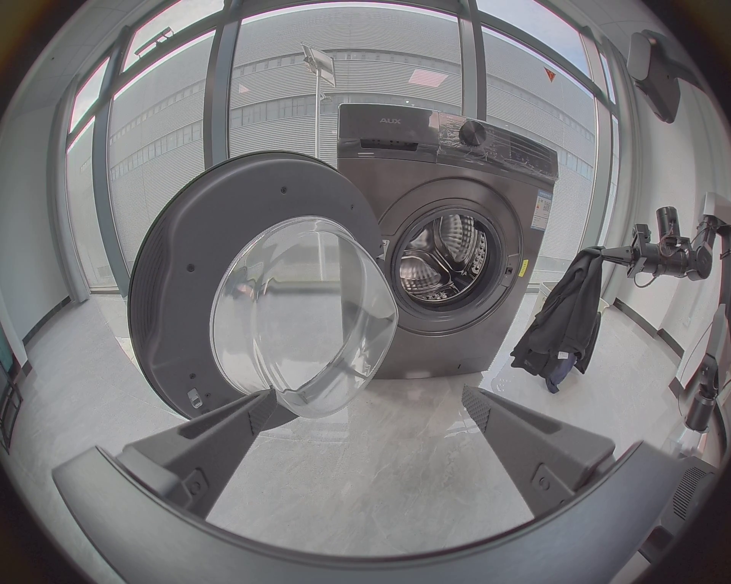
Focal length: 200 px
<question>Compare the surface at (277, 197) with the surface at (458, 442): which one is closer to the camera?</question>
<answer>The surface at (277, 197) is the nearer one.</answer>
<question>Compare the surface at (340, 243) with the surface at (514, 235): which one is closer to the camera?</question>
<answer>The surface at (340, 243) is the nearer one.</answer>
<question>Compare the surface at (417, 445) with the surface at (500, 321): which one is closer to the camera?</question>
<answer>The surface at (417, 445) is the nearer one.</answer>
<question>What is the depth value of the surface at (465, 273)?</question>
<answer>I'd estimate 829 millimeters.</answer>
